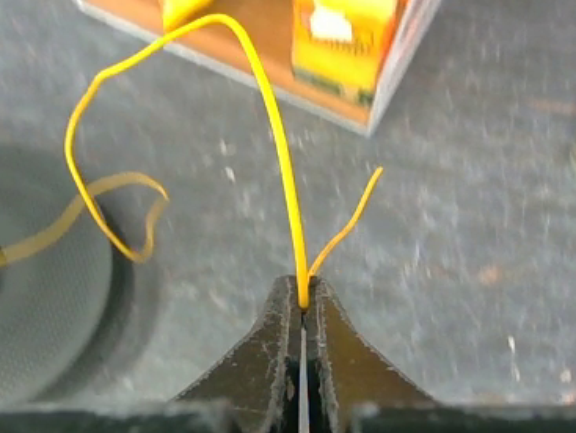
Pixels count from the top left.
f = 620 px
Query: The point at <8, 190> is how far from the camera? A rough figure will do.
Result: The point at <8, 190> has a depth from the camera of 45 centimetres.
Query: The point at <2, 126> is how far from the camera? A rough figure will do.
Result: The point at <2, 126> has a depth from the camera of 54 centimetres.
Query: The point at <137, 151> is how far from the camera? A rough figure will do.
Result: The point at <137, 151> has a depth from the camera of 53 centimetres.
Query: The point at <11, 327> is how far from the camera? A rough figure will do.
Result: The point at <11, 327> has a depth from the camera of 42 centimetres.
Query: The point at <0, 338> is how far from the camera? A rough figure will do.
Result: The point at <0, 338> has a depth from the camera of 41 centimetres.
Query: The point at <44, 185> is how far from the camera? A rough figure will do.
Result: The point at <44, 185> has a depth from the camera of 45 centimetres.
